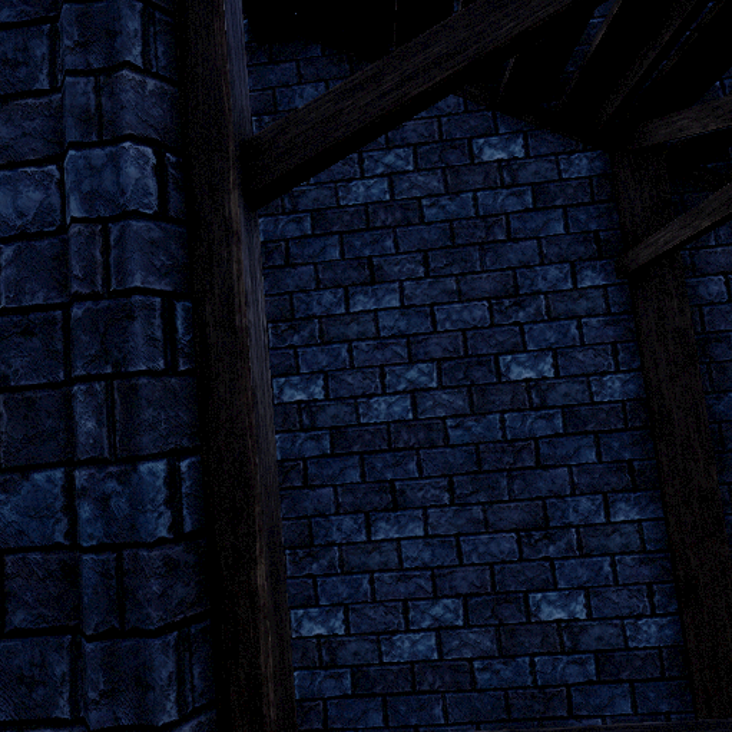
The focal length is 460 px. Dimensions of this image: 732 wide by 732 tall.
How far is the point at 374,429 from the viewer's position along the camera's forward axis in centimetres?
301

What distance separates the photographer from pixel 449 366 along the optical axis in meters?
3.04

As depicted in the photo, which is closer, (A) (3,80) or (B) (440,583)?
(A) (3,80)

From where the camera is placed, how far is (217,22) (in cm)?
120

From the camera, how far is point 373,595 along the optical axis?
2.89m

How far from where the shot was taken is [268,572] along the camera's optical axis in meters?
1.08

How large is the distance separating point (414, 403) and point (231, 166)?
6.94 feet

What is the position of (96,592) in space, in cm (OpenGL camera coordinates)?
(-59, -49, -97)

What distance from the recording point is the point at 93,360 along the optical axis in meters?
1.03

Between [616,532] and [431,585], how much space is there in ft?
3.93

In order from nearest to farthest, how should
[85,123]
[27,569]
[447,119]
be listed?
[27,569] → [85,123] → [447,119]

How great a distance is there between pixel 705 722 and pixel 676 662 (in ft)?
7.26

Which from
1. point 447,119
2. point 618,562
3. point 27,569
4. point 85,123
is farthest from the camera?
point 447,119

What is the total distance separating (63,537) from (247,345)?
2.00 feet

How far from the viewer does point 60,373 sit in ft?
3.50

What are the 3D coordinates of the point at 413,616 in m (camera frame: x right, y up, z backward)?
(0.30, -1.59, -2.87)

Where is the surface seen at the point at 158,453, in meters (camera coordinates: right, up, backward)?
(-0.47, -0.20, -1.01)

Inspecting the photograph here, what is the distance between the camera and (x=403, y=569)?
290 centimetres

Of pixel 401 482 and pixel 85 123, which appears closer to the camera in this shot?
pixel 85 123

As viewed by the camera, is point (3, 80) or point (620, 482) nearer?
point (3, 80)

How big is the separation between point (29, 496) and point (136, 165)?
2.68 feet

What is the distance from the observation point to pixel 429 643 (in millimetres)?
2848

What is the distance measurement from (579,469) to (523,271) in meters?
1.33
